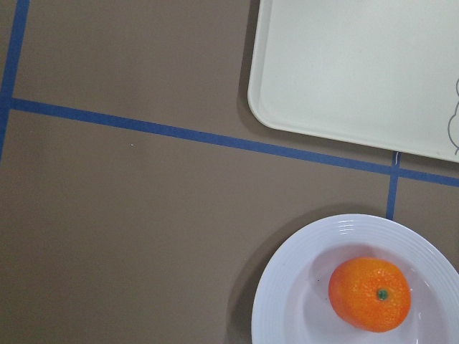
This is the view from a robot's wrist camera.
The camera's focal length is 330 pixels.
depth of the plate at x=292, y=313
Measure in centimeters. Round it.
Roughly 33 centimeters.
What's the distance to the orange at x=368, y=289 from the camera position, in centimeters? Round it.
Roughly 31 centimeters.
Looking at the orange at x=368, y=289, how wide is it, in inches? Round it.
Roughly 3 inches.
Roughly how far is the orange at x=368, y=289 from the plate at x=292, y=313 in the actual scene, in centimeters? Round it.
Roughly 8 centimeters.
